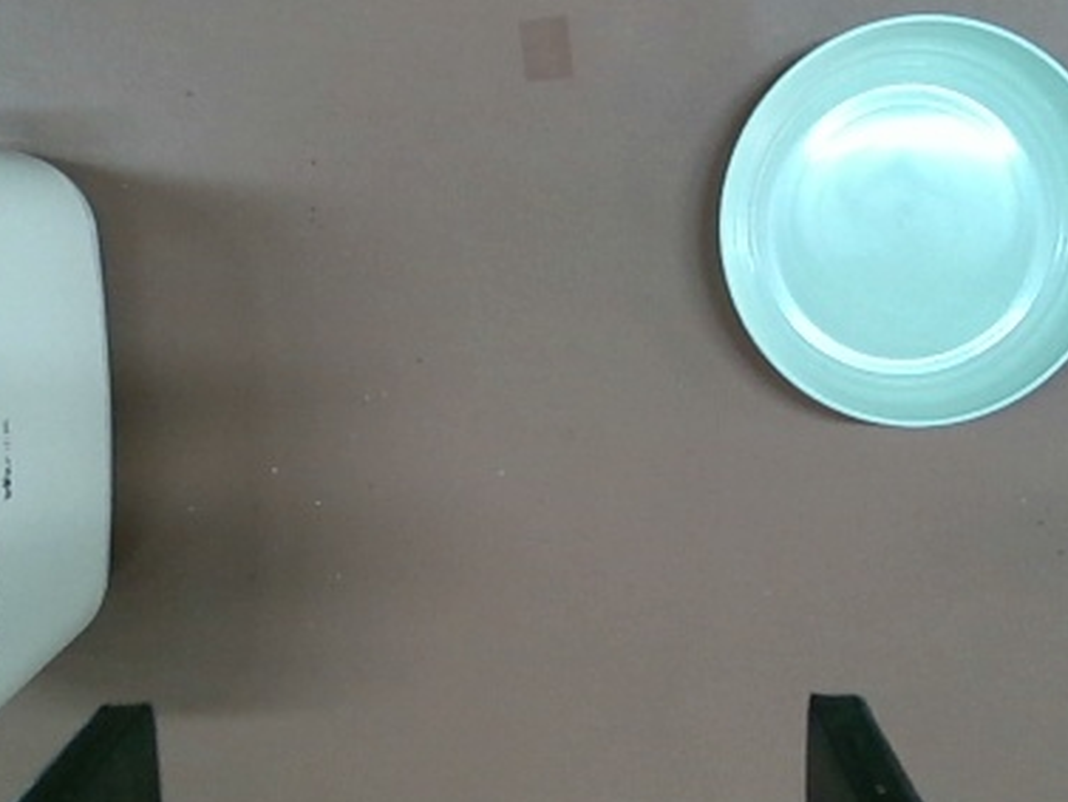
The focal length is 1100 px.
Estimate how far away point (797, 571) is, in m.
0.567
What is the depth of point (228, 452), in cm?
55.5
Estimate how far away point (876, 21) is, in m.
0.541
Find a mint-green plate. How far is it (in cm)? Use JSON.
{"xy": [924, 211], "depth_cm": 54.6}
